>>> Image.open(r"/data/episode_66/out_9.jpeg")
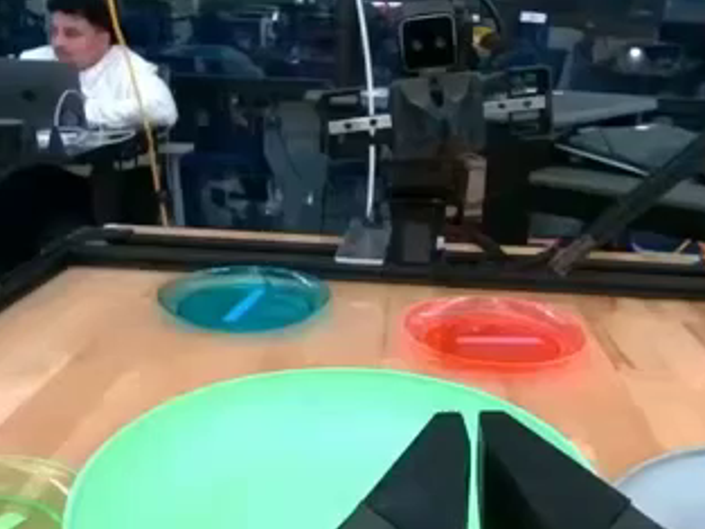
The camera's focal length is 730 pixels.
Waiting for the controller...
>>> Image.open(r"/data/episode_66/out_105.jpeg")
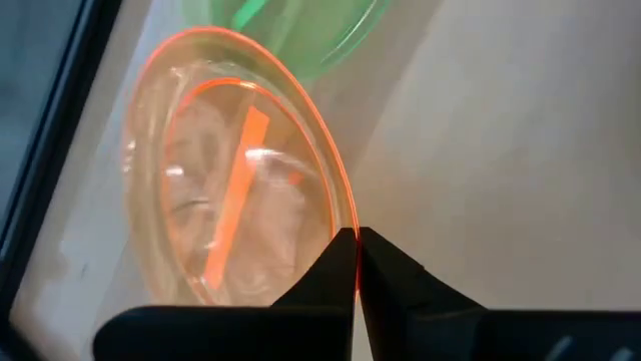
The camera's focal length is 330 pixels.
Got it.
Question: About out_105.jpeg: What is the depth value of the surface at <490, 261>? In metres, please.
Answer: 0.177 m

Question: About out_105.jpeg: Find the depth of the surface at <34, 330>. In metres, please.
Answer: 0.309 m

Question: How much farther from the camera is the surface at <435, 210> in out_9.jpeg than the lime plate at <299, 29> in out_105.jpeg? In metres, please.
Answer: 0.530 m

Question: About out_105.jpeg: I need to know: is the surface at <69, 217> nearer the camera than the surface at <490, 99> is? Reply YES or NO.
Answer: NO

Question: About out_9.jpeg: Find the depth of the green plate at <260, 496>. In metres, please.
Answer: 0.400 m

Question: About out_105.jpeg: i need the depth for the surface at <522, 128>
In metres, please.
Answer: 0.167 m

